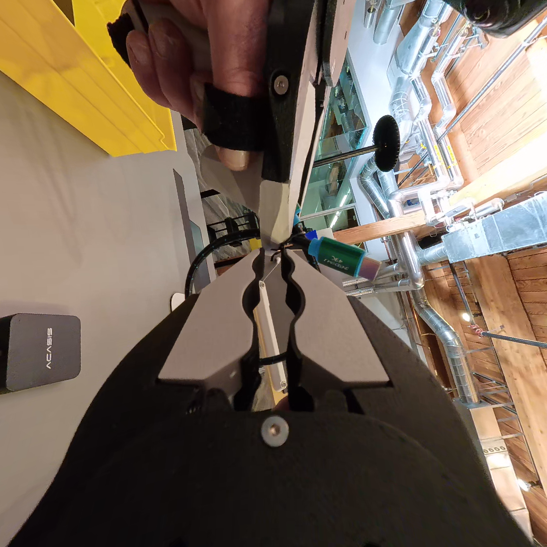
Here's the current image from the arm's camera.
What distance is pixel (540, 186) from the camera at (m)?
2.06 m
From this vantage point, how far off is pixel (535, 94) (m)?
2.08 m
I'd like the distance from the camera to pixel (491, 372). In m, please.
3.39 m
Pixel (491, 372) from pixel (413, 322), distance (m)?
1.20 m
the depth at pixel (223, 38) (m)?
0.09 m
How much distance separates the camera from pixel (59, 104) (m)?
0.27 m
